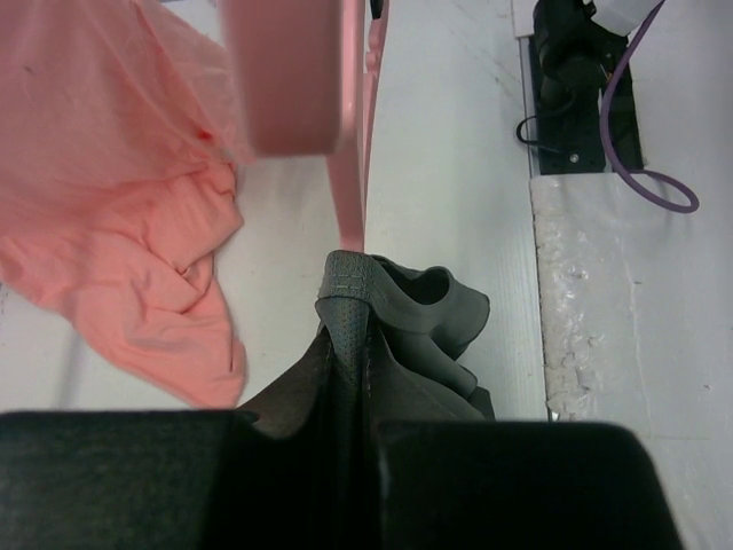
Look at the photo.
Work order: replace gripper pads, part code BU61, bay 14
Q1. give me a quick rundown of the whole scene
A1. A dark gripper at the bottom is up against a bunched grey piece of fabric on a white surface, with a pink plastic piece reaching down to it from above. Crumpled salmon-coloured cloth lies on the left. On the right there's a black fixture with a looped cable, next to a strip covered in clear plastic or tape.

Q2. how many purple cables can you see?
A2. There is one purple cable.

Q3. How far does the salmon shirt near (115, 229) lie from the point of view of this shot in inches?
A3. ~22.6 in

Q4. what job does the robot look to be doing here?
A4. Handling clothes, possibly with a hanger.

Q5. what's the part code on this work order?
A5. The part code is BU61.

